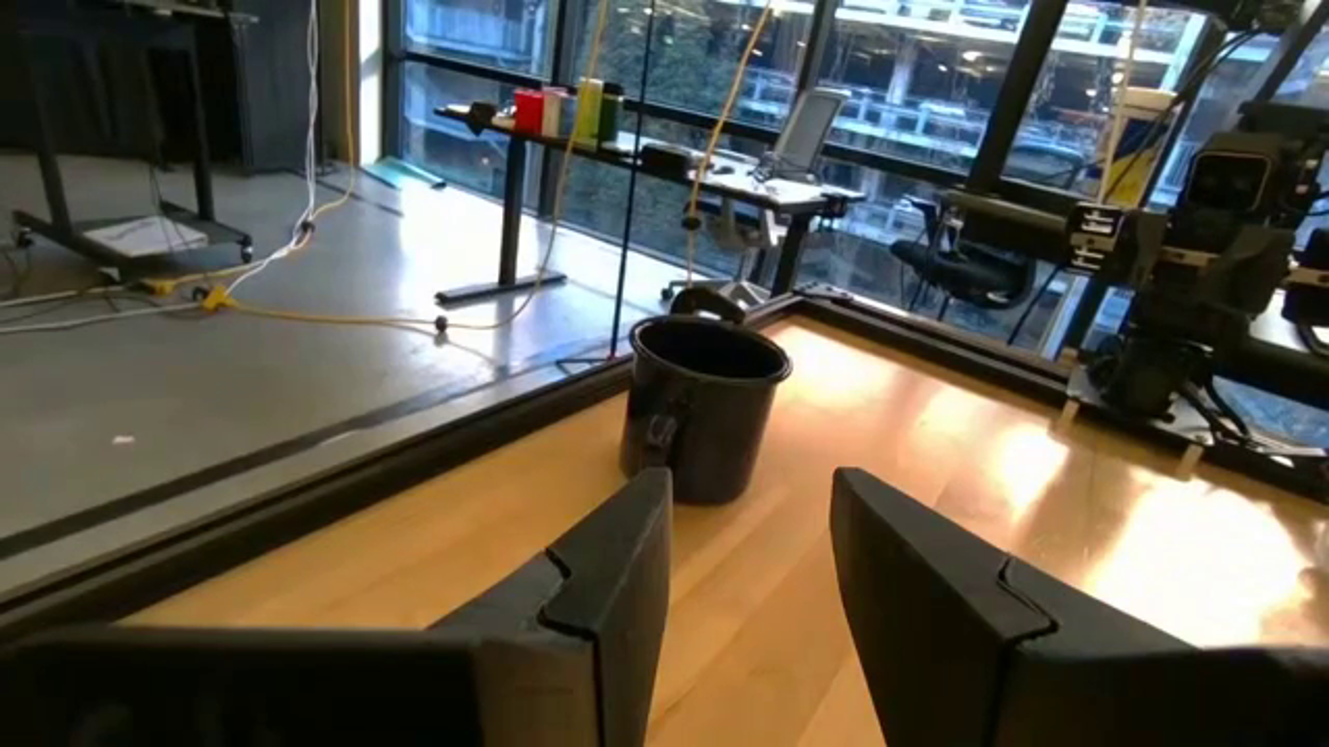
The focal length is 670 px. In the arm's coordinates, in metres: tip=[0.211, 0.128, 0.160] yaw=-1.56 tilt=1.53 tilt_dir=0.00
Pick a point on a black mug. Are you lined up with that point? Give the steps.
Black mug: at (709, 384)
Where the gripper would land if it went straight down: below the picture
Gap right in the picture: about 0.029 m
Gap up in the picture: about 0.252 m
Picture right, in the arm's axes = (cos(yaw), sin(yaw)) = (cos(-1.56), sin(-1.56)) = (0.011, -1.000)
Picture up, in the arm's axes = (-sin(yaw), cos(yaw)) = (1.000, 0.011)
Move = gap right * picture right + gap up * picture up = 0.029 * (0.011, -1.000) + 0.252 * (1.000, 0.011) = (0.252, -0.026) m
New position = tip + move = (0.211, 0.128) + (0.252, -0.026) = (0.463, 0.102) m
Distance to move = sqrt(0.252^2 + (-0.026)^2) = 0.253 m
Lined up (within 0.02 m)? 0.253 >= 0.02, so no
